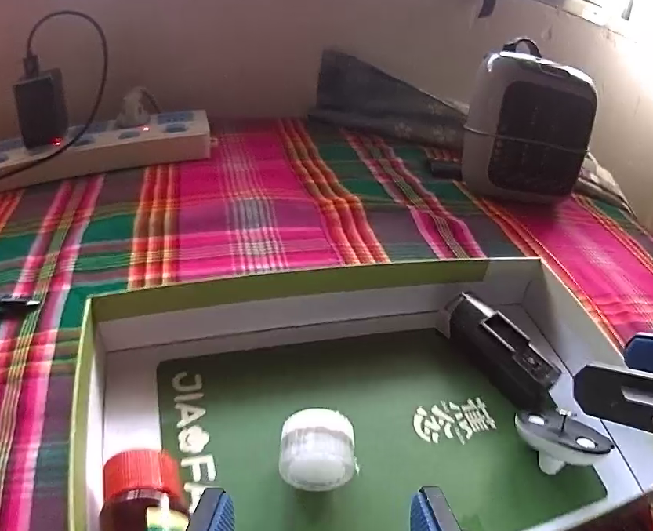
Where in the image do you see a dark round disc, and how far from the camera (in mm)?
[559,434], 176 mm

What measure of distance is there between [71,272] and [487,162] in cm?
32.2

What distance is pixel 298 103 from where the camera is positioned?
20.35 inches

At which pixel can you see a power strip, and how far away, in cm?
(77, 153), 37.2 cm

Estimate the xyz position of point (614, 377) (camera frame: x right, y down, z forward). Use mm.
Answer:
(98, 33, 140)

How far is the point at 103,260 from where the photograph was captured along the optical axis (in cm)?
27.7

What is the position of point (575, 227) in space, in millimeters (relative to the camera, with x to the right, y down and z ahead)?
(224, -45, 401)

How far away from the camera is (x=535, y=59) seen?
1.159 feet

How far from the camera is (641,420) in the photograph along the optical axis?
0.406ft

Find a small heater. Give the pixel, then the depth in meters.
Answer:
(527, 128), 0.369 meters

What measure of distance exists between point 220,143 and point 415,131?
20.0cm

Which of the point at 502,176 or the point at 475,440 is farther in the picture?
the point at 502,176

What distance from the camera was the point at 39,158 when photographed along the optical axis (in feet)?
1.19

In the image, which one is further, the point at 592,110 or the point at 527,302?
the point at 592,110

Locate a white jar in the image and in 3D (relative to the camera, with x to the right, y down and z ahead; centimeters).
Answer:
(315, 450), at (-0.4, 6.3, 15.7)

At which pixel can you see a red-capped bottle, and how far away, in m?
[141,482], 0.132 m

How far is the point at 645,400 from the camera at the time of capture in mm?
124

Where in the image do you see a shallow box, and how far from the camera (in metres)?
(320, 281), 0.229 metres

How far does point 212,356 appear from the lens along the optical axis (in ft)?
0.72

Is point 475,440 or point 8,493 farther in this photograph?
point 475,440

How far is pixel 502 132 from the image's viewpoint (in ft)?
1.22

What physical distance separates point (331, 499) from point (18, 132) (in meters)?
0.49

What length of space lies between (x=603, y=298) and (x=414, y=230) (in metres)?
0.15
